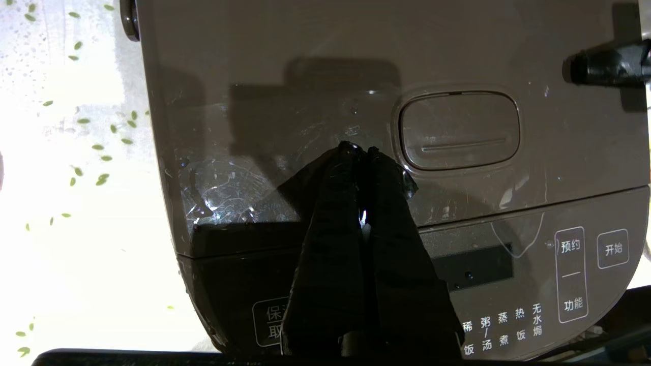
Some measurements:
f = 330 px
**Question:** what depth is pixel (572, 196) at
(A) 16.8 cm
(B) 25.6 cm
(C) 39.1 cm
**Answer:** (A) 16.8 cm

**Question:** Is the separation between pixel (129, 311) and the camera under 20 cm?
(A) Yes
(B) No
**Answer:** (B) No

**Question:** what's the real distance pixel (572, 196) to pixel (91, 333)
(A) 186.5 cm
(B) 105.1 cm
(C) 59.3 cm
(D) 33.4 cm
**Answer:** (D) 33.4 cm

